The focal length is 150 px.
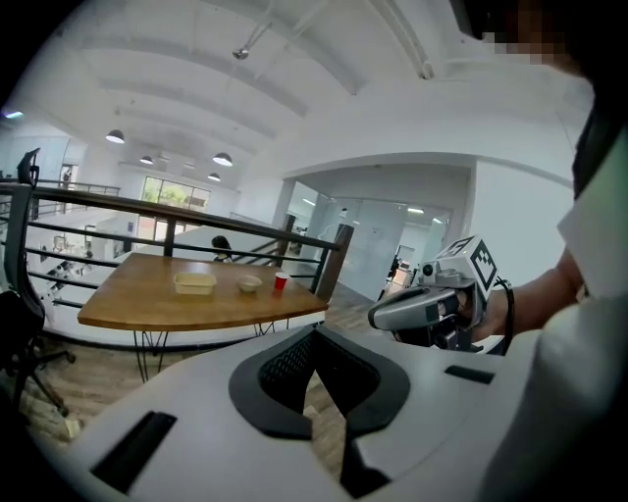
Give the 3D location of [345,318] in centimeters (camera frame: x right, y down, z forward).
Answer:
(50.4, 97.0, 209.9)

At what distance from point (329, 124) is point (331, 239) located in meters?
2.922

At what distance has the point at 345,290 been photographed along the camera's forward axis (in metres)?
3.357

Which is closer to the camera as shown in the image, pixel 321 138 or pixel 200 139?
pixel 321 138

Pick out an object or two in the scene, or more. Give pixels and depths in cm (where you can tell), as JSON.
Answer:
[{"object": "yellow tray", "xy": [195, 283]}, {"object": "railing", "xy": [147, 206]}, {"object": "wooden table", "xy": [147, 300]}, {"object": "small bowl", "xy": [249, 285], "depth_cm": 64.5}, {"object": "red cup", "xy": [281, 280], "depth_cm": 79.9}]

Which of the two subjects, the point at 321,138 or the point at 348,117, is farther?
the point at 321,138

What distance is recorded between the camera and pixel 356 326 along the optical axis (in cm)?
195.0

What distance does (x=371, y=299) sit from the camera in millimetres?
3234

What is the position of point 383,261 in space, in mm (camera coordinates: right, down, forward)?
(1611, 172, 3187)

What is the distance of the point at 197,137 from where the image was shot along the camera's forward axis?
338.4 cm

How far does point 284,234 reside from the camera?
48.37 inches

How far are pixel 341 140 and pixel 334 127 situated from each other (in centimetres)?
44.8

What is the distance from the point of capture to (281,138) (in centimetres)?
348.0

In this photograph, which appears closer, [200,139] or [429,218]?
[429,218]

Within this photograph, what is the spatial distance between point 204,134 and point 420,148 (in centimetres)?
574.2

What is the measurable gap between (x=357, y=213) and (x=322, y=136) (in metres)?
2.148

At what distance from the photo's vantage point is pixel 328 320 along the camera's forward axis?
1903 mm

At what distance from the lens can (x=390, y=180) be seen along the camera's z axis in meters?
3.043
